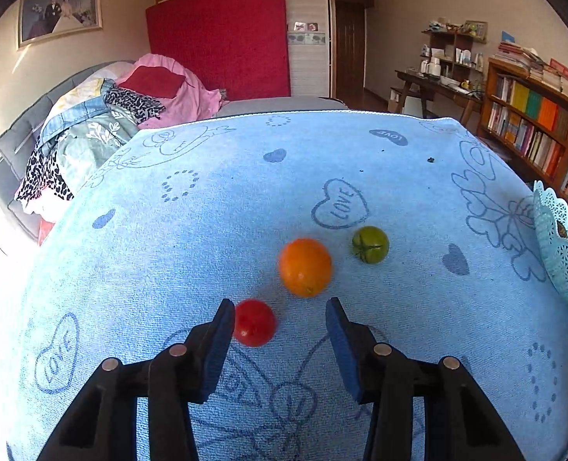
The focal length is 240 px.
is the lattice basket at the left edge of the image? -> No, it's at the right edge.
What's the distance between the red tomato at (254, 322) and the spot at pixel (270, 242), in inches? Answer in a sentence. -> The vector from the red tomato at (254, 322) to the spot at pixel (270, 242) has a length of 3.2 inches.
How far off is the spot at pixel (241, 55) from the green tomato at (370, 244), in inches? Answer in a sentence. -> The real-world distance between the green tomato at (370, 244) and the spot at pixel (241, 55) is approximately 119.4 inches.
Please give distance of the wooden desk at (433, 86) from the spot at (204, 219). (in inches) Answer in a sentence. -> The vector from the wooden desk at (433, 86) to the spot at (204, 219) has a length of 83.3 inches.
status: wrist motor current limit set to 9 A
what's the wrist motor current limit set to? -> 9 A
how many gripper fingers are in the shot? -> Two
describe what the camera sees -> A black gripper is over a blue patterned tablecloth with a few small round fruits or tomatoes on it, and a sofa piled with fabrics and a bookshelf are in the background.
